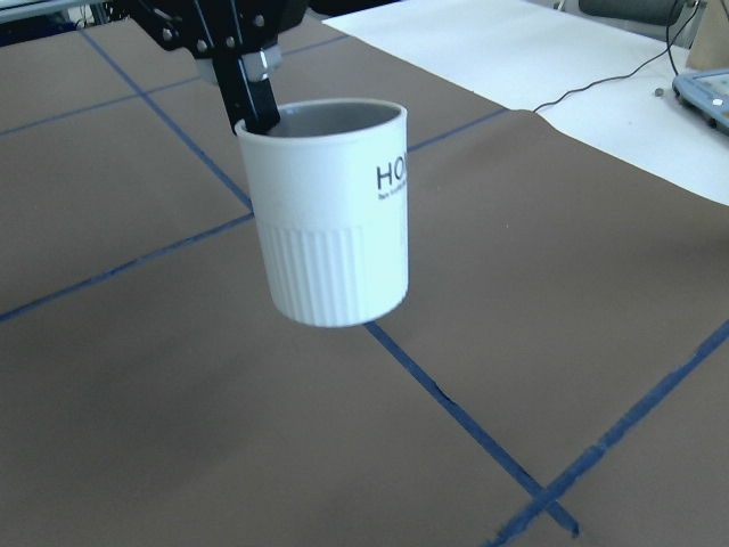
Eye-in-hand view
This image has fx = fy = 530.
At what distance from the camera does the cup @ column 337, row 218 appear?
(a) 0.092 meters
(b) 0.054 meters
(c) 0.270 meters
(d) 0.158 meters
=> (c) 0.270 meters
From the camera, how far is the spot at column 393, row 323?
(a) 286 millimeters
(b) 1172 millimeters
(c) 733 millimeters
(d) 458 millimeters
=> (d) 458 millimeters
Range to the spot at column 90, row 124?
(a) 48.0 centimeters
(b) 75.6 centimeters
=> (b) 75.6 centimeters
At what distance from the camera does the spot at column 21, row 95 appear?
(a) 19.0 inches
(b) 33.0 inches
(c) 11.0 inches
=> (b) 33.0 inches
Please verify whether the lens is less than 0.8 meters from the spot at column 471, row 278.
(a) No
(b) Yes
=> (b) Yes
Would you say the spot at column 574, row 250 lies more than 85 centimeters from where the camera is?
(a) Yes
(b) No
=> (b) No
